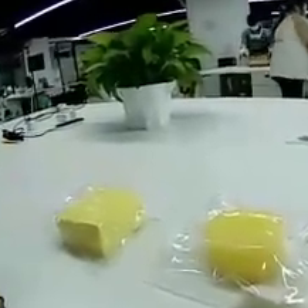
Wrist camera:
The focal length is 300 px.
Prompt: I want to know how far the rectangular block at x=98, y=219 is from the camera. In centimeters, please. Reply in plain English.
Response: From the viewpoint of this photo, the rectangular block at x=98, y=219 is 31.6 cm away.

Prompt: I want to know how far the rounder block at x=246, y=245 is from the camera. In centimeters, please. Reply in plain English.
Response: From the viewpoint of this photo, the rounder block at x=246, y=245 is 23.8 cm away.

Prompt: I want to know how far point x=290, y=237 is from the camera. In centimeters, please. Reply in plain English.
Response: From the viewpoint of this photo, point x=290, y=237 is 29.1 cm away.

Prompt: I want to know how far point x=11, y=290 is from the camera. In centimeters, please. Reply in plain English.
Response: From the viewpoint of this photo, point x=11, y=290 is 27.1 cm away.

